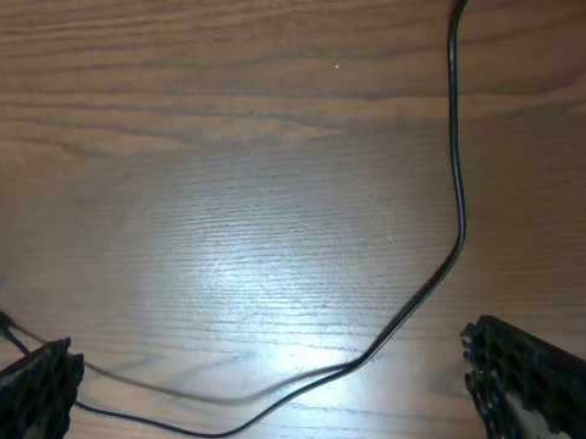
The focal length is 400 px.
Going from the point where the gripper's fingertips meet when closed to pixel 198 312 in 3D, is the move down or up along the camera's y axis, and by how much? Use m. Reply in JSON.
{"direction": "down", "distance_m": 0.043}

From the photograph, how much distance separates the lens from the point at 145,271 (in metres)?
0.313

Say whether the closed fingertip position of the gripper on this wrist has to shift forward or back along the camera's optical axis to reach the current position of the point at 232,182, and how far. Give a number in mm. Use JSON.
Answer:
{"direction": "forward", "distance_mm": 193}

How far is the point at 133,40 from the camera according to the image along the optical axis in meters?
0.257

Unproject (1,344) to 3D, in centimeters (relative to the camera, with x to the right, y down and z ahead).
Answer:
(-27.2, 11.7, 34.3)

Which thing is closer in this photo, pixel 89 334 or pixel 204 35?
pixel 204 35

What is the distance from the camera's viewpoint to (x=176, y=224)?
11.78 inches

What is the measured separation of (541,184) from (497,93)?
70 mm

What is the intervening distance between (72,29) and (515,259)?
0.351 m

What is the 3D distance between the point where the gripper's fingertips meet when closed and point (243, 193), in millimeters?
204

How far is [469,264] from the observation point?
0.301 m

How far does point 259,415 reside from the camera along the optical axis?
357mm

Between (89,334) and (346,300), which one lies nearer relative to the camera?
(346,300)

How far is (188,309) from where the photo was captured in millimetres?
323

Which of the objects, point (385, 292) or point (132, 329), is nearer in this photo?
point (385, 292)

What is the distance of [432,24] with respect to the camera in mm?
251

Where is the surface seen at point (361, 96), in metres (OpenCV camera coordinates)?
(0.045, -0.081, 0.266)

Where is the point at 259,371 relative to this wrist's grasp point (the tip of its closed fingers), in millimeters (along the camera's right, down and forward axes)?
(-21, 97, 246)

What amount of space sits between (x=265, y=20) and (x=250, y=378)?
0.283 meters

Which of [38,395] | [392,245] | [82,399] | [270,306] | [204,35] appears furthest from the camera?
[82,399]

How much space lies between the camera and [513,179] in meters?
0.281

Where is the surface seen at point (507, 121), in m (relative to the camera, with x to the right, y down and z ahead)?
(0.138, -0.064, 0.268)

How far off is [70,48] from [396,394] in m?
0.369

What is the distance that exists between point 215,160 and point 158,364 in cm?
19.3

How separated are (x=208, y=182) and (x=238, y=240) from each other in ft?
0.166

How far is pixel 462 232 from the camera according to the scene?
0.958 feet

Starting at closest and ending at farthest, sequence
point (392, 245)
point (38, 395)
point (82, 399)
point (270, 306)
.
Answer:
point (38, 395)
point (392, 245)
point (270, 306)
point (82, 399)
